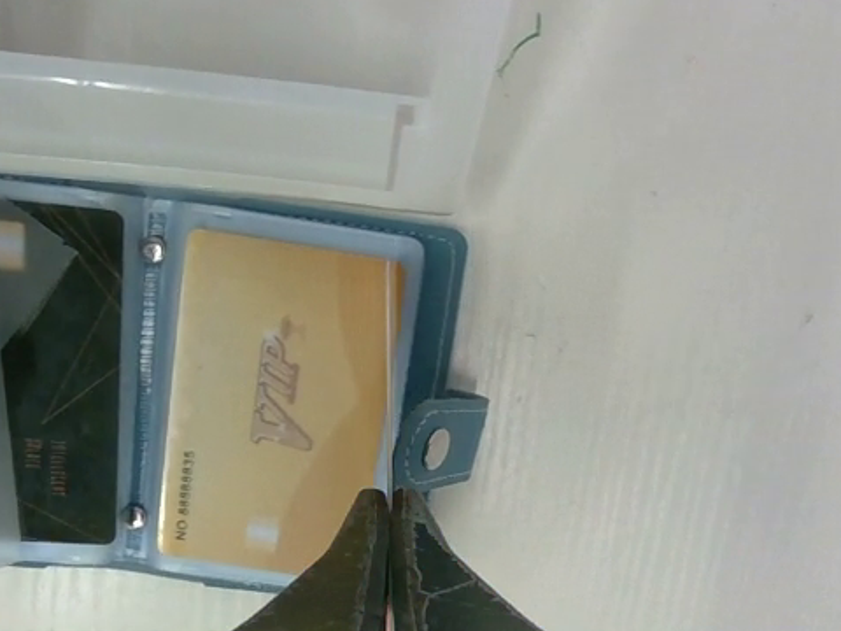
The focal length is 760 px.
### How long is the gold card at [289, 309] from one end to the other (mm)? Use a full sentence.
Judging from the image, the gold card at [289, 309] is about 85 mm long.

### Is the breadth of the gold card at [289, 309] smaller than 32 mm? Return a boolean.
false

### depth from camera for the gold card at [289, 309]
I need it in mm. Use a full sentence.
The distance between the lens and the gold card at [289, 309] is 187 mm.

